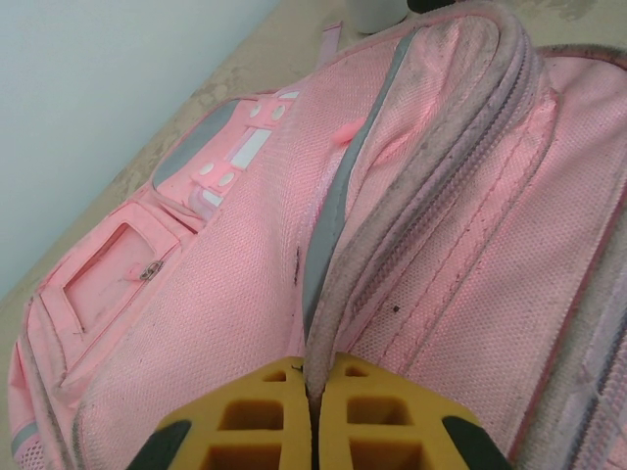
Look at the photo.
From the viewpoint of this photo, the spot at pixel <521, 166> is 13.4 cm away.
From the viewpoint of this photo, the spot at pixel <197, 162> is 29.5 cm away.
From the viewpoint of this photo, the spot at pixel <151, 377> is 15.1 cm away.
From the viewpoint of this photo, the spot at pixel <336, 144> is 15.9 cm away.
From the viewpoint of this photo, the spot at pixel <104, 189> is 51.5 cm away.
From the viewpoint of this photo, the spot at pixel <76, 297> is 26.8 cm away.
